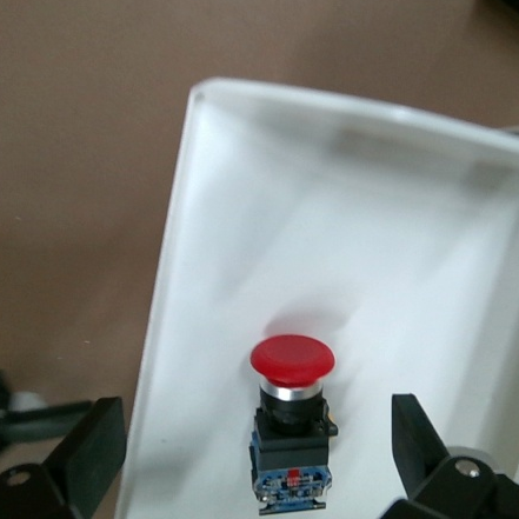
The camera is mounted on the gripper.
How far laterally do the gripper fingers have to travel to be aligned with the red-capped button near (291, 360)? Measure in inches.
Close to 0.5 inches to the right.
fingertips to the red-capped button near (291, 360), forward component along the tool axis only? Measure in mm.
About 36 millimeters, forward only.
